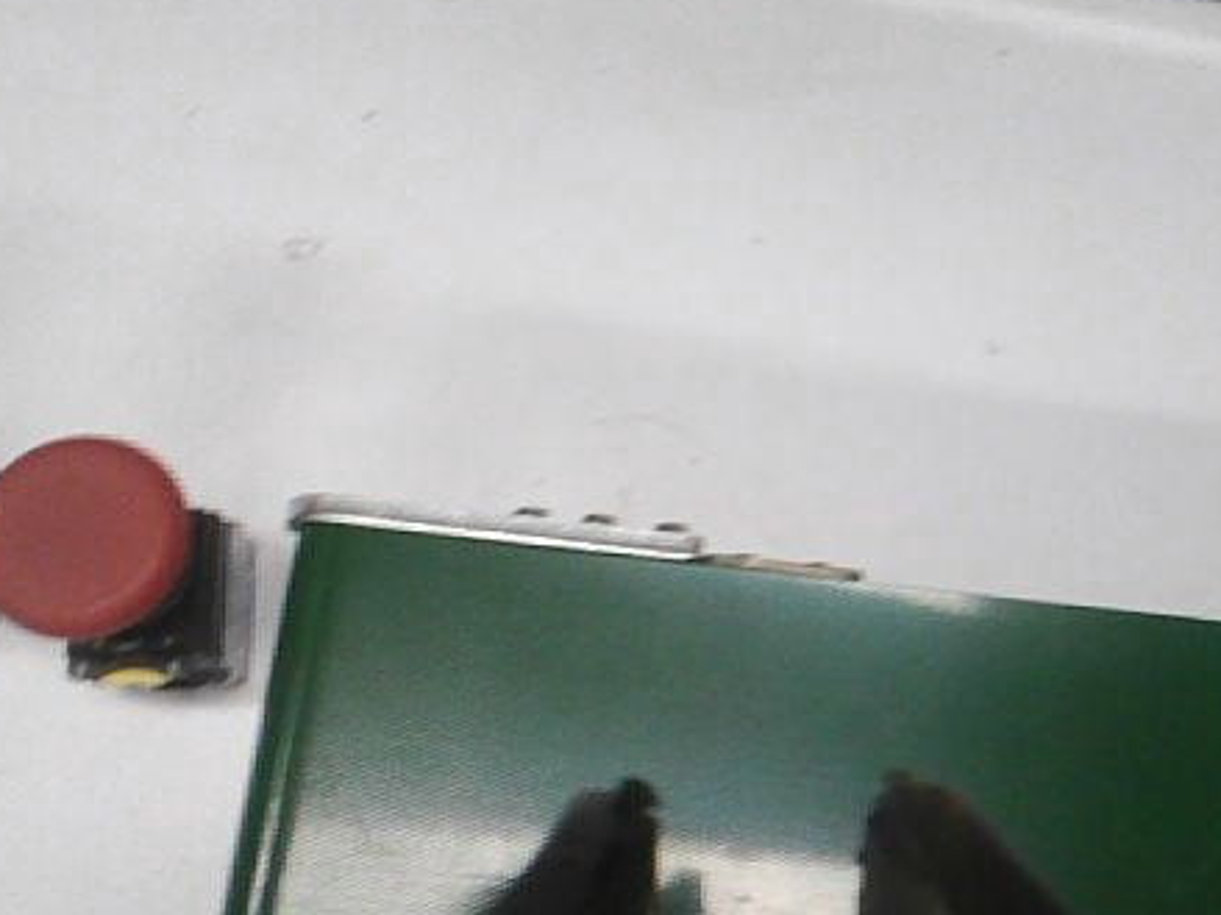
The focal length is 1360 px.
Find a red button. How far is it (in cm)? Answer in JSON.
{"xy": [79, 527], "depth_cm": 25.2}
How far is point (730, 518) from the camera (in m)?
0.34
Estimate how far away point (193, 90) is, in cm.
35.1
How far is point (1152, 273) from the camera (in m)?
0.37
